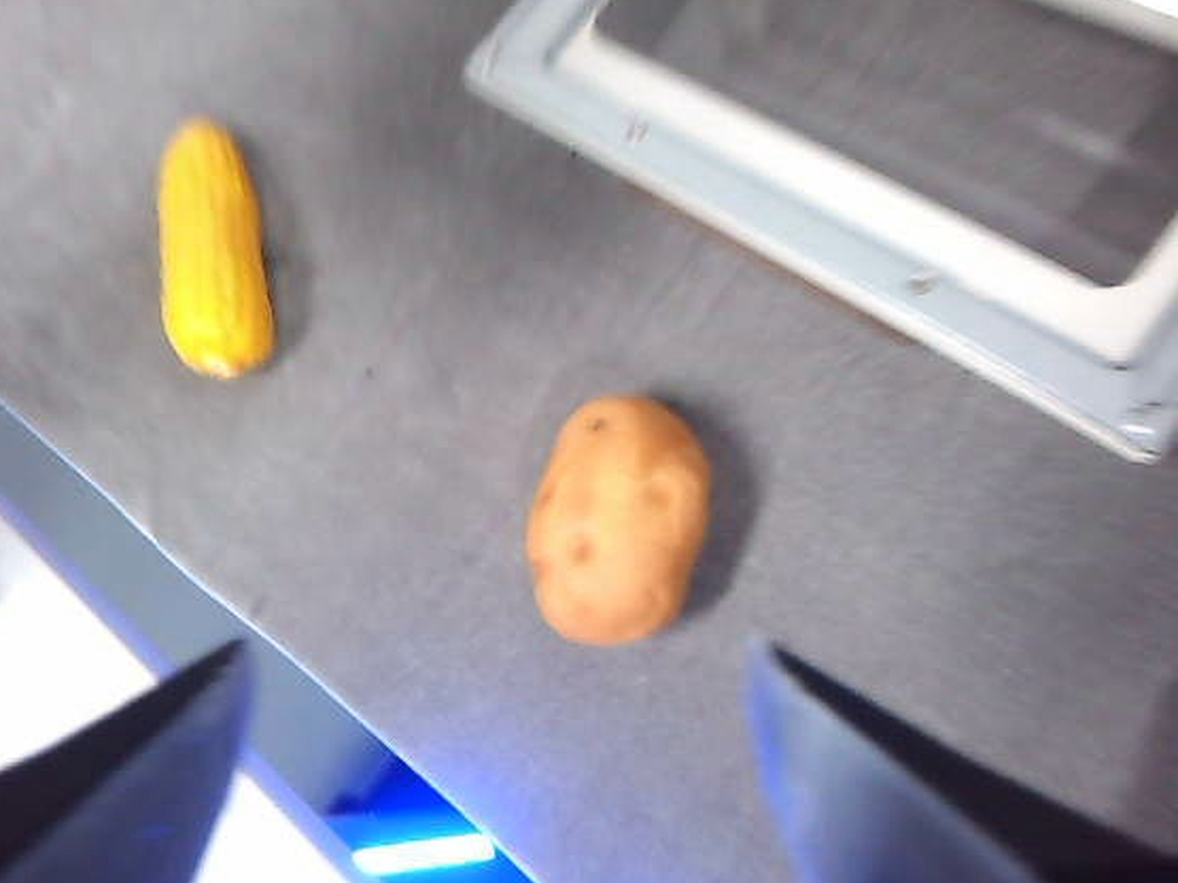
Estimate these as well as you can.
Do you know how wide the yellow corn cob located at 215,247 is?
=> 1.8 in
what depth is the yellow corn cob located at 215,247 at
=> 17.3 in
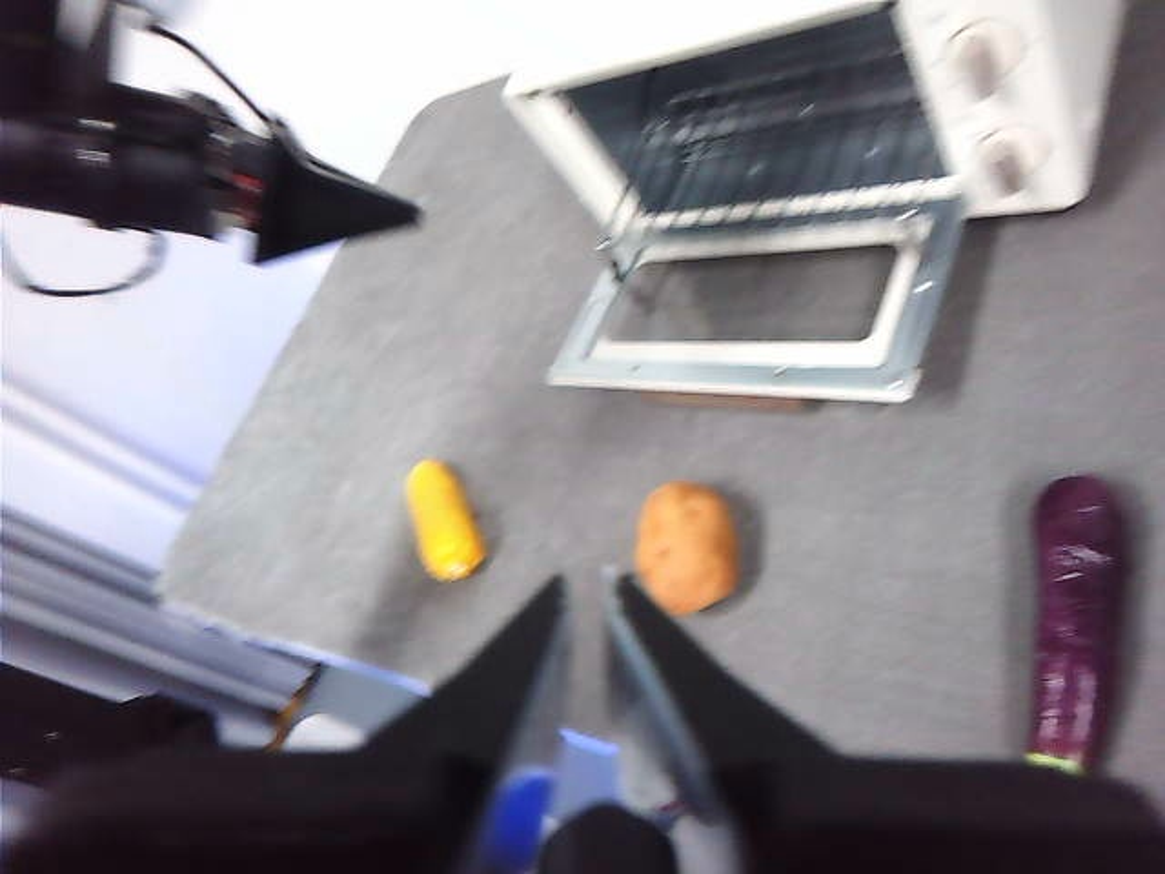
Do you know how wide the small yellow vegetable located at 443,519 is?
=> 2.0 in
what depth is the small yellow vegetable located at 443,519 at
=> 26.1 in
